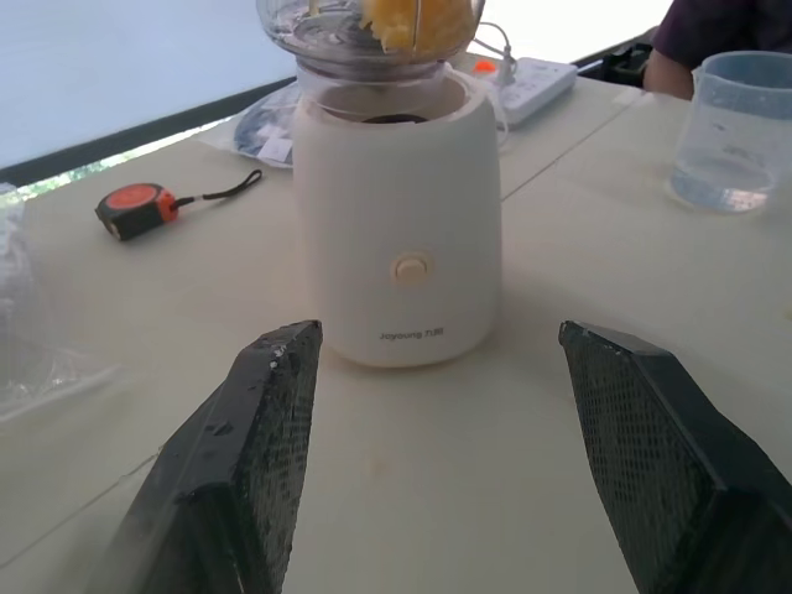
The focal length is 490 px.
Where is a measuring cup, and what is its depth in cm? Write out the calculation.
Pixel: (741, 130)
Edges: (729, 52), (729, 213)
Apparent size = 213 - 52 = 161 px
True size ≈ 13.3 cm
Distance = focal length · true size / apparent size = 490 · 13.3 / 161 = 40.5 cm
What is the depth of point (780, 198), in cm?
44.7
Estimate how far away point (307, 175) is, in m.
0.257
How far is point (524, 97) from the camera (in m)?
0.560
